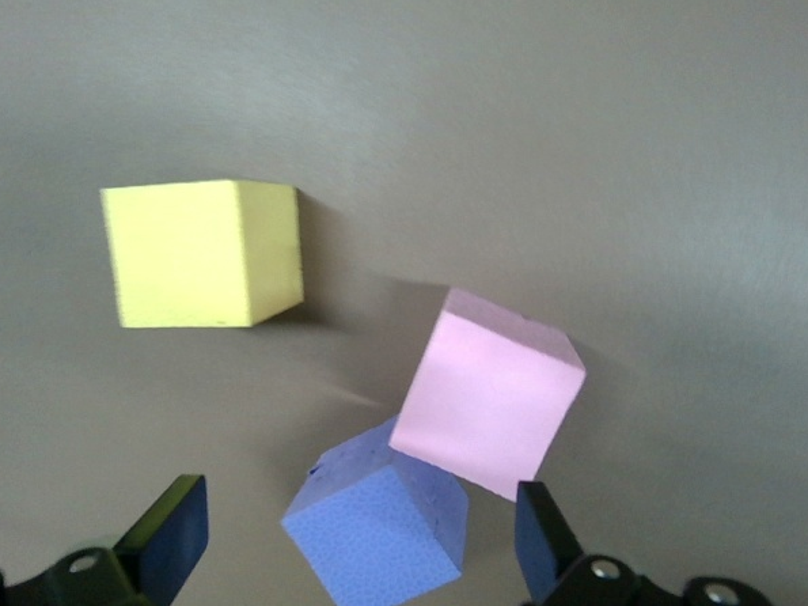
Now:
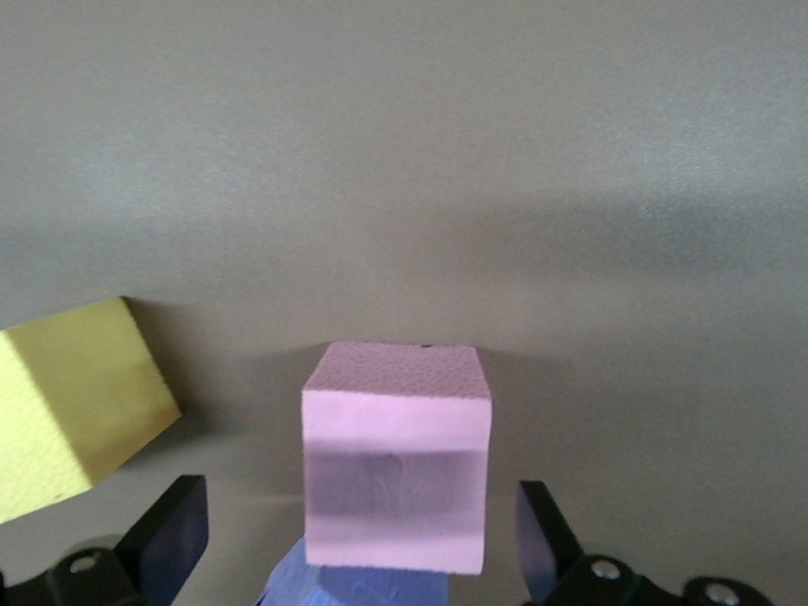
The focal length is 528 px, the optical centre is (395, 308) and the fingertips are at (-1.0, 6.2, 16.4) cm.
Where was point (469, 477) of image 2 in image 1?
[542, 425]
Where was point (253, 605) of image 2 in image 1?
[307, 470]
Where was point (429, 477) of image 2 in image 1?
[511, 414]
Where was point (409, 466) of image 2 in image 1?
[499, 400]
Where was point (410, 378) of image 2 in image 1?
[523, 335]
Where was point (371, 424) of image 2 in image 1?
[485, 357]
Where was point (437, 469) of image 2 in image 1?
[521, 410]
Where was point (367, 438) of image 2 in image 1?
[477, 366]
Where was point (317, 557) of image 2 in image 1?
[399, 443]
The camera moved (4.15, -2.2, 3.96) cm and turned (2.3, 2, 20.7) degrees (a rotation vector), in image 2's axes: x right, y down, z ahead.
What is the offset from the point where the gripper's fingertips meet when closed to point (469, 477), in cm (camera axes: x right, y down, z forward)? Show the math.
In image 1: (542, 425)
Lens distortion: small
With the camera's turn undone = (542, 425) rotated by (-2.3, -2, -20.7) degrees = (559, 389)
Parallax in x = 559 - 469 = 90 px
Pixels from centre = 559 - 395 = 164 px
Depth = (focal length * move right - pixels from centre * move ahead) / parallax = (528 * 4.15 - 164 * 3.96) / 90 = (2191.2 - 649.44) / 90 = 1541.76 / 90 = 17.1 cm
Right of the camera = (x - centre x) * depth / focal length = (469 - 395) * 17.1 / 528 = 2.4 cm
Down from the camera = (y - centre y) * depth / focal length = (477 - 308) * 17.1 / 528 = 5.5 cm
Offset = (right, down, depth) - fingertips = (2.4, 5.5, 17.1) - (-1.0, 6.2, 16.4) = (3.4, -0.7, 0.7) cm
Would closing now pinch that exact spot? maybe
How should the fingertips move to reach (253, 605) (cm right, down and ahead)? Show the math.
In image 1: (307, 470)
Lens distortion: small
With the camera's turn undone = (307, 470) rotated by (-2.3, -2, -20.7) degrees = (355, 518)
Parallax in x = 355 - 253 = 102 px
Pixels from centre = 355 - 395 = -40 px
Depth = (focal length * move right - pixels from centre * move ahead) / parallax = (528 * 4.15 - (-40) * 3.96) / 102 = (2191.2 - (-158.4)) / 102 = 2349.6 / 102 = 23.0 cm
Right of the camera ≈ -6.3 cm
Down from the camera ≈ 13.1 cm
Offset = (right, down, depth) - fingertips = (-6.3, 13.1, 23.0) - (-1.0, 6.2, 16.4) = (-5.3, 6.9, 6.6) cm
Would closing now pinch that exact spot? no
